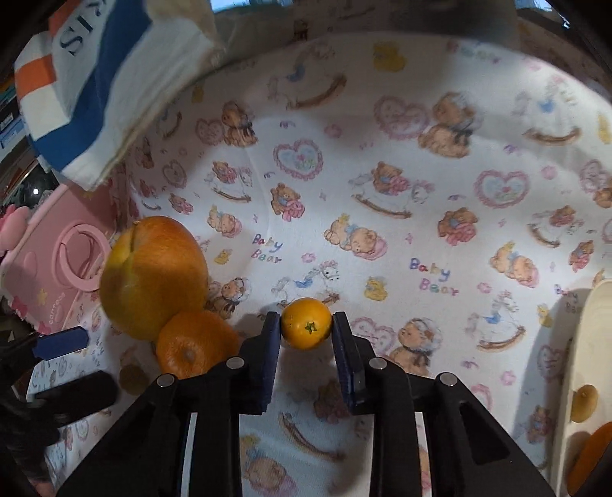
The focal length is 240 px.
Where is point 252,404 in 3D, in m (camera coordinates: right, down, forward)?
(-0.017, 0.047, 0.063)

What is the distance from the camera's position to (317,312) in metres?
0.111

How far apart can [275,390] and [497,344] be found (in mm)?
135

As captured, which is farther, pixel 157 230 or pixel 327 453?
pixel 157 230

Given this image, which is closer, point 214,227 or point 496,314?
point 496,314

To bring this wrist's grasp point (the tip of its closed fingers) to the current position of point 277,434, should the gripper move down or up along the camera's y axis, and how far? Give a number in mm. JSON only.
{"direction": "down", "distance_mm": 58}

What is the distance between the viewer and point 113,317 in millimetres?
107

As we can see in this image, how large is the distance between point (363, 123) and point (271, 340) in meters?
0.117

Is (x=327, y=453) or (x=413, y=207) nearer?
(x=327, y=453)

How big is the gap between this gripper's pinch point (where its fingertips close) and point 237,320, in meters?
0.055

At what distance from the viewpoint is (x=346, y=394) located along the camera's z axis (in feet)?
0.233

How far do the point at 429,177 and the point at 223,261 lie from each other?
0.172 m

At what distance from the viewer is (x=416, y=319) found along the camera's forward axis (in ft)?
0.415

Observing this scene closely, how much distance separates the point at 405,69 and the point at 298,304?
0.420 ft

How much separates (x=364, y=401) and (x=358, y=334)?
0.220 ft

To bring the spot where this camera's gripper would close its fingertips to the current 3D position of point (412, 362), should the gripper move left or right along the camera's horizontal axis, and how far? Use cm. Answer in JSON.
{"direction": "right", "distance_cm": 5.7}

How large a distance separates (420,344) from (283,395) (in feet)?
0.270

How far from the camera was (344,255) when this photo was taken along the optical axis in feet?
0.564

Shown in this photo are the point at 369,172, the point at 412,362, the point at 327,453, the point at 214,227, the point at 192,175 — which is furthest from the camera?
the point at 214,227

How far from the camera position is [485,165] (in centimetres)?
9.2

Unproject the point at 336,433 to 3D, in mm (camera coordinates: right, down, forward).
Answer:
(16, 89, 94)

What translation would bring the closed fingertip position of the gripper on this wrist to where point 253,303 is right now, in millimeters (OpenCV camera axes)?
(-38, -4, 32)

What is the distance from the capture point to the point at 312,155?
140mm

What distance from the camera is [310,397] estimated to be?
0.364 feet

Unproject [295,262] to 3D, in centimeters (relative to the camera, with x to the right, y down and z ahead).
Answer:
(-0.8, 0.4, 17.8)

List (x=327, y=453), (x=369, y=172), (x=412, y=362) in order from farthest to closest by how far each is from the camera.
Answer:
(x=369, y=172), (x=412, y=362), (x=327, y=453)

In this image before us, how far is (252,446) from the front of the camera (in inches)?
3.75
